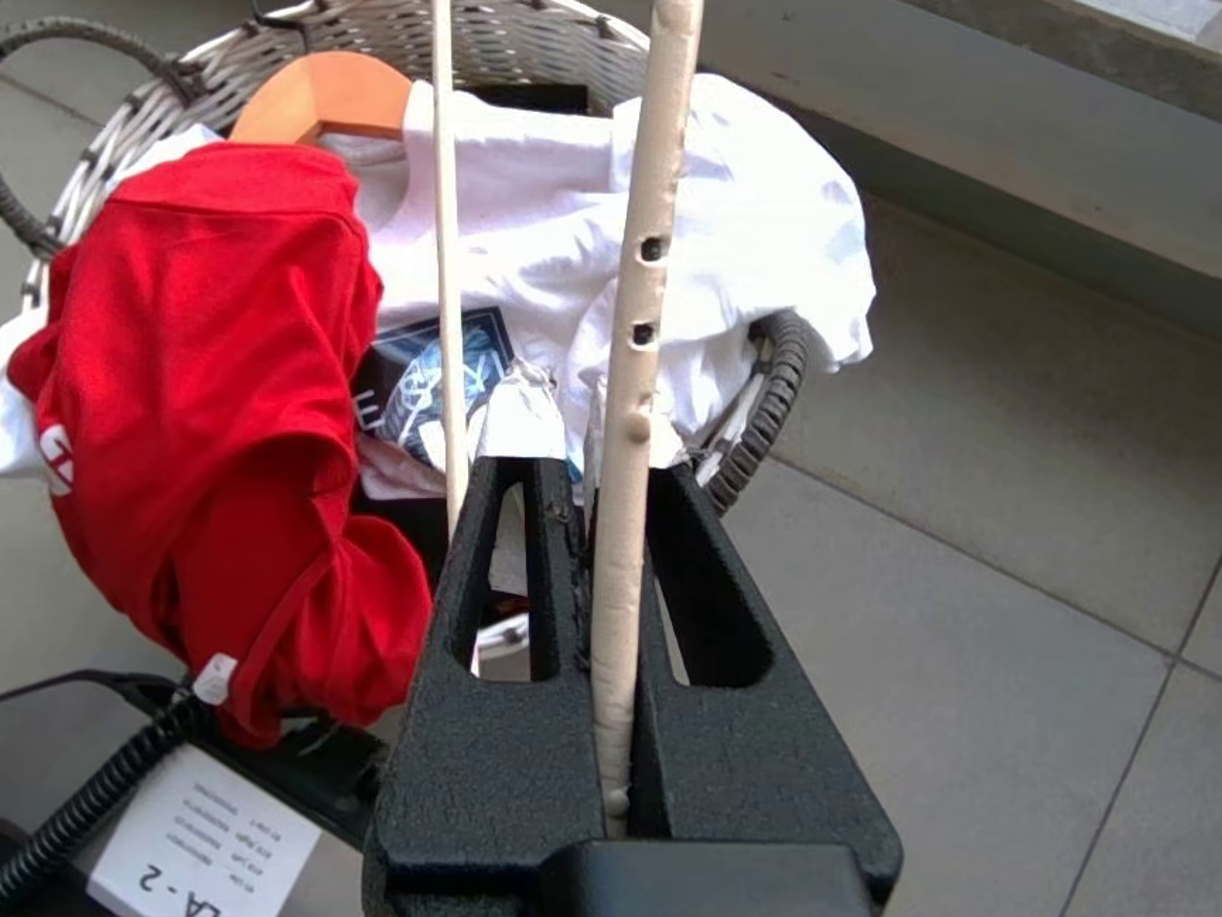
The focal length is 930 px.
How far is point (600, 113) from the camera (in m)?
0.514
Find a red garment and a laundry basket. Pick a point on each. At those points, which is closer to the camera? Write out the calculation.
Red garment: pixel (185, 367), depth ≈ 35.5 cm
Laundry basket: pixel (531, 38), depth ≈ 47.9 cm
Compare the depths: 35.5 < 47.9
Closer to the camera: red garment
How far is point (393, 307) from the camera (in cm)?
42.0
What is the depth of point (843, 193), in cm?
39.2
